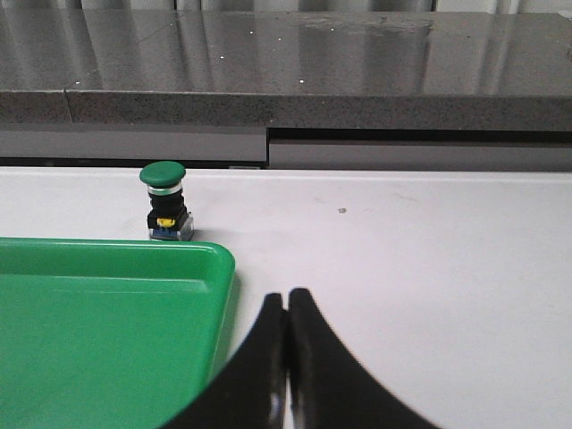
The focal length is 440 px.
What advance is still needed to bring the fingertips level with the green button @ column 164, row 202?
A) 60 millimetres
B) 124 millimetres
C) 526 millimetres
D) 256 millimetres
D) 256 millimetres
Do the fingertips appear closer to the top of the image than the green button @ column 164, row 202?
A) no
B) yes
A) no
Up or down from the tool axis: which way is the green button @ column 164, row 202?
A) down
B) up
A) down
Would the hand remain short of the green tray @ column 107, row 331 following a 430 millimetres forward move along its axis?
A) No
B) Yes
A) No
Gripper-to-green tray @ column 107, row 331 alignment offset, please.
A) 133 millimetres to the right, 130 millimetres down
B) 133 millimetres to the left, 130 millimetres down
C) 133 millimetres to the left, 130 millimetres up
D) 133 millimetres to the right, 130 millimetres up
B) 133 millimetres to the left, 130 millimetres down
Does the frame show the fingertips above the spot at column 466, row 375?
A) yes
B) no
A) yes
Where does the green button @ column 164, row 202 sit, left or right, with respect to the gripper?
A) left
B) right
A) left
